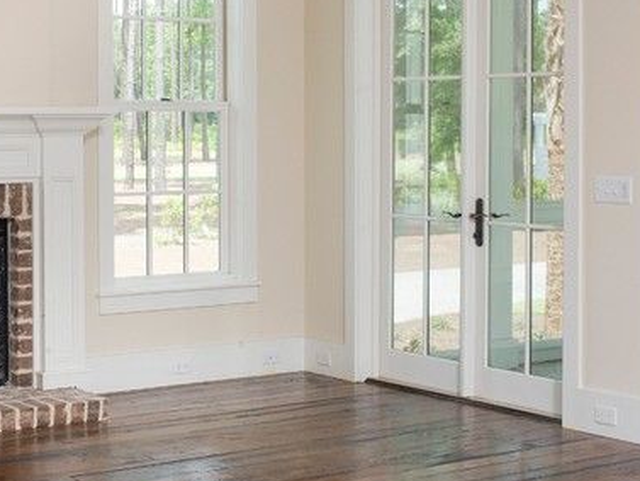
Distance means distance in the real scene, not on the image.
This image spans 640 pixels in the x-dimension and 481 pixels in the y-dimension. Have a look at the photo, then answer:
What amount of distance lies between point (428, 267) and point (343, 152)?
810mm

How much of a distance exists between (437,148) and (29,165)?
2.00m

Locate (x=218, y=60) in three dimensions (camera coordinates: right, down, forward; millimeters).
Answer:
(-542, -956, 8068)

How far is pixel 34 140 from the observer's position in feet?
23.4

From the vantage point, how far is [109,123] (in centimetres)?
764

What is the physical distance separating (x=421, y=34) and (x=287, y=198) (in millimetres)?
1242

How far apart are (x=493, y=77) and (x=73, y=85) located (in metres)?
2.04

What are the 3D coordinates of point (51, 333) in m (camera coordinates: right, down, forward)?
(-1.28, 0.45, 7.27)

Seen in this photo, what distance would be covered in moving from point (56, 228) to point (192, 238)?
0.98 m

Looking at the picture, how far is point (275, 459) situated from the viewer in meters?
6.20

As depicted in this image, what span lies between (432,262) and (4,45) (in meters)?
2.36

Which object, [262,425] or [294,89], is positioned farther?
[294,89]

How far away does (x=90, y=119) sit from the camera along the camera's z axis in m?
7.25

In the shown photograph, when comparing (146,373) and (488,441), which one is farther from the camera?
(146,373)

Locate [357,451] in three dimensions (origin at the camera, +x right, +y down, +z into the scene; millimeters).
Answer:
(153, 873, 6379)

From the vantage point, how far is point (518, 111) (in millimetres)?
7099

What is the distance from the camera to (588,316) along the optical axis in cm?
674

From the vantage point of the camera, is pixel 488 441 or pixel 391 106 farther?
pixel 391 106

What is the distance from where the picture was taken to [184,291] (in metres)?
7.91

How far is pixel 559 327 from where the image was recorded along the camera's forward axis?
6972mm

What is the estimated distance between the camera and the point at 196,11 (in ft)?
26.2
